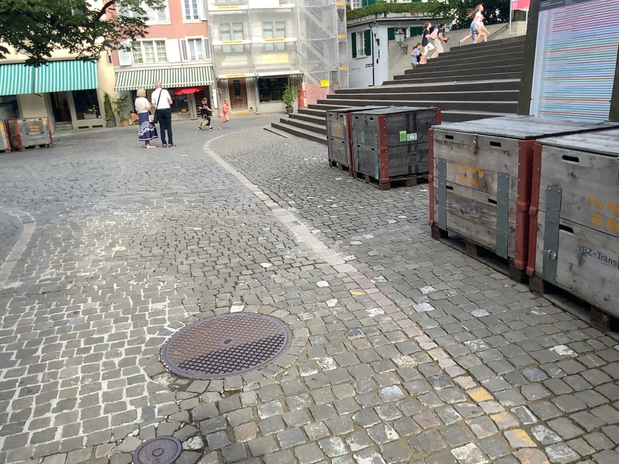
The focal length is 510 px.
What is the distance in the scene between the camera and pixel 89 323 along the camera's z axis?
321 cm

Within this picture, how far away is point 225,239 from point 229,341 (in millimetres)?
2028

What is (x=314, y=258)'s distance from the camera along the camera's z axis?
165 inches

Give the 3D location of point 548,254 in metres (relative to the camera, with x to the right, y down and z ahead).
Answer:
(1.45, 0.13, 3.05)

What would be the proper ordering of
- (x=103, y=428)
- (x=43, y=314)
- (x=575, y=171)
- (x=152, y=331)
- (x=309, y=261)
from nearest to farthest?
1. (x=103, y=428)
2. (x=575, y=171)
3. (x=152, y=331)
4. (x=43, y=314)
5. (x=309, y=261)

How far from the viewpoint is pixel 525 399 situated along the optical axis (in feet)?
7.33

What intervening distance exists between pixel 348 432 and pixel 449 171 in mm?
2485

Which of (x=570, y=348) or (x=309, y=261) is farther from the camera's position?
(x=309, y=261)

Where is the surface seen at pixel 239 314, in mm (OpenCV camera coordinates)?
(-408, 516, 3232)

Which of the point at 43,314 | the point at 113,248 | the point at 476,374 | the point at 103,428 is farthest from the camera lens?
the point at 113,248

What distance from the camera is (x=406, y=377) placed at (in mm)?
2445

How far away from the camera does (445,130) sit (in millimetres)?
3971

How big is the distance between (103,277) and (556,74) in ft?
13.0

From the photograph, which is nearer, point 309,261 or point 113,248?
point 309,261

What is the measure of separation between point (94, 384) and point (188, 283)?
131cm

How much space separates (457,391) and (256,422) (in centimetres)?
91

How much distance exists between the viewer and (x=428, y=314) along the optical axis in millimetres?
3043

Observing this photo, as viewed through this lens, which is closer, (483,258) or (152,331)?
(152,331)

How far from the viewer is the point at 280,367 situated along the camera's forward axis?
8.60 ft

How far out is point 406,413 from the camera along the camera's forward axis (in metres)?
2.19

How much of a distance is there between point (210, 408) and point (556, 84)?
12.1ft

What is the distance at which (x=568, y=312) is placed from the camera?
9.58ft

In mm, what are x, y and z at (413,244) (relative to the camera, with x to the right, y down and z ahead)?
(924, 100, 4340)
